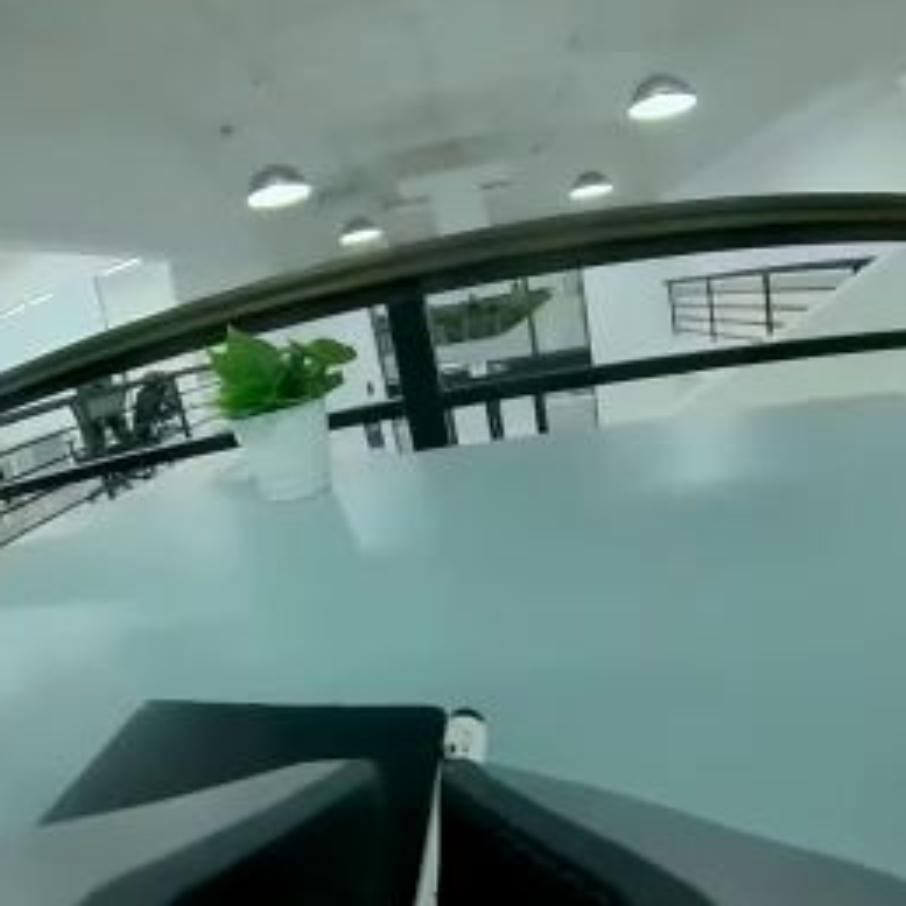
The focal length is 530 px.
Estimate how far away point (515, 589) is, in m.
0.303
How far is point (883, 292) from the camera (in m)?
1.787
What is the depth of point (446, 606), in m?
0.301
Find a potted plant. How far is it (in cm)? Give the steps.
Pixel: (271, 390)
Edge pixels: (263, 493), (282, 348)
Size in pixels = √((282 - 263)² + (493 - 348)²) = 146 px
Real size ≈ 15.6 cm
Depth = focal length × real size / size in pixels = 530 × 15.6 / 146 = 56.6 cm
